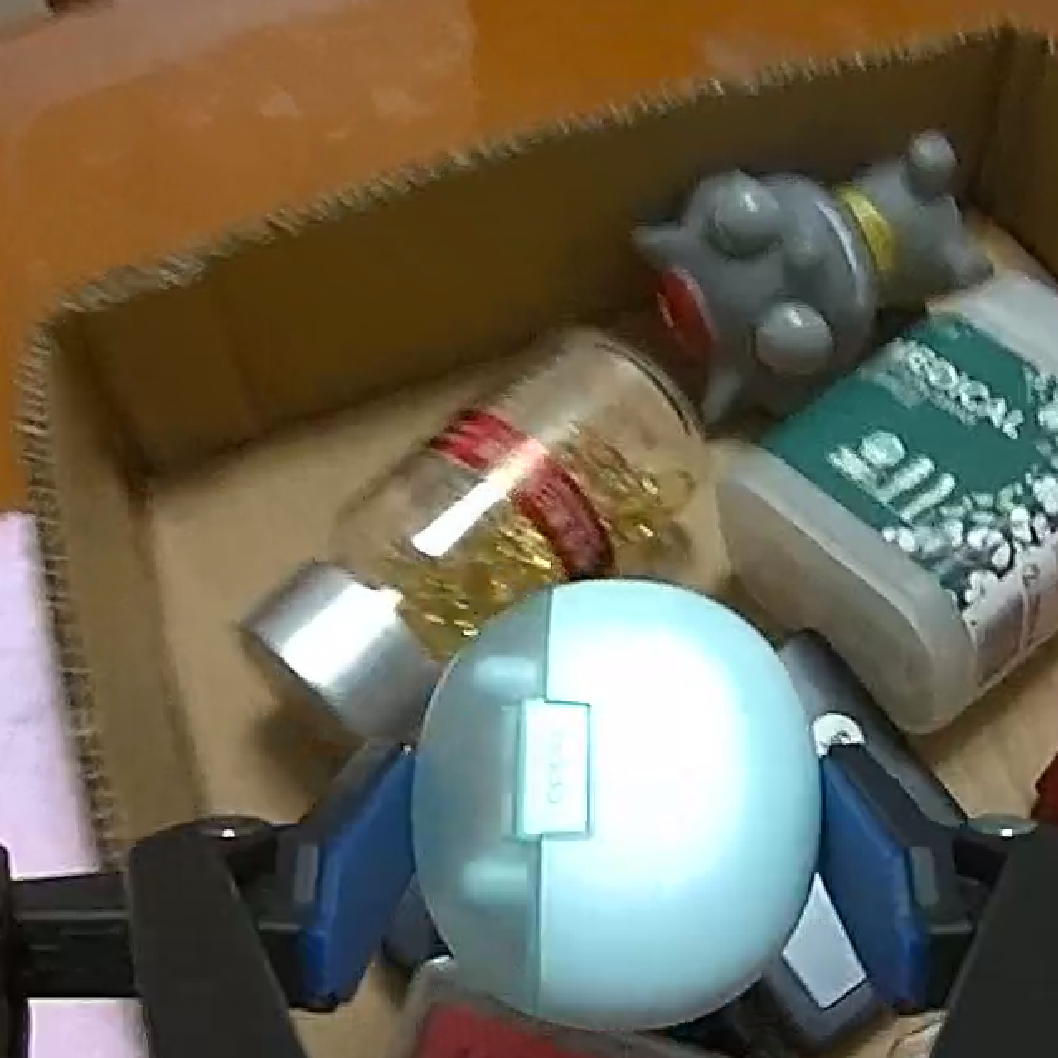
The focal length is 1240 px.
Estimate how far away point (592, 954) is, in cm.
13.1
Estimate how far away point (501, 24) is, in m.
0.420
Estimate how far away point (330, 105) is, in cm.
39.3
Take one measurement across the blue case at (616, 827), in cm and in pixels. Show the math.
Physical size ≈ 5.6 cm
Edges: (616, 579), (616, 1030)
Size in the image = 1030 - 579 = 451 px
